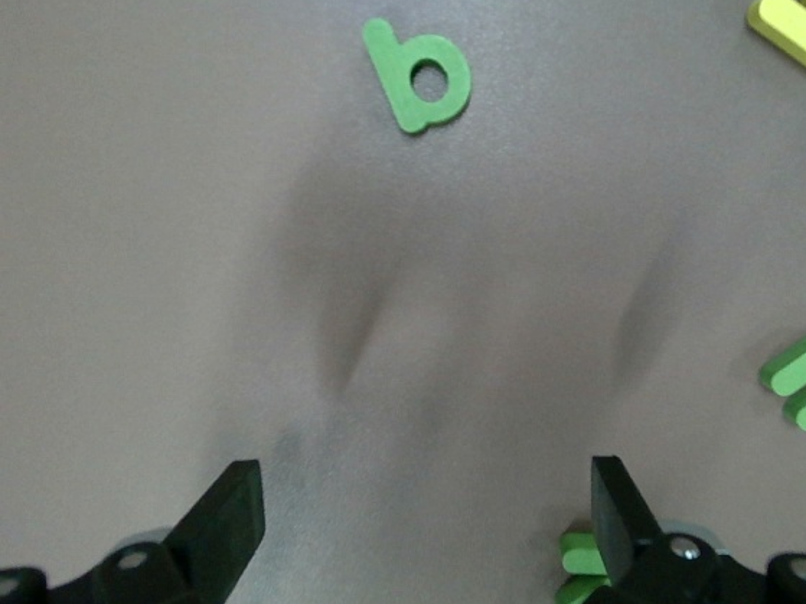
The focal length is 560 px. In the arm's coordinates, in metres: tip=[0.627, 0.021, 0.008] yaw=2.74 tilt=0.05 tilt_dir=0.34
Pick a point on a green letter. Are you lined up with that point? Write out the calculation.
Green letter: pixel (583, 571)
Spot straight below the gripper: (431, 443)
Error right in the picture ≈ 0.048 m
Error up in the picture ≈ -0.042 m
Picture right, in the arm's axes = (cos(yaw), sin(yaw)) = (cos(2.74), sin(2.74)) = (-0.920, 0.391)
Picture up, in the arm's axes = (-sin(yaw), cos(yaw)) = (-0.391, -0.920)
Move = error right × picture right + error up × picture up = 0.048 × (-0.920, 0.391) + (-0.042) × (-0.391, -0.920) = (-0.028, 0.057) m
Goal = tip + move = (0.627, 0.021) + (-0.028, 0.057) = (0.599, 0.078) m
Distance to move = √((-0.028)² + 0.057²) = 0.064 m
Lined up (within 0.02 m)? 0.064 ≥ 0.02, so no
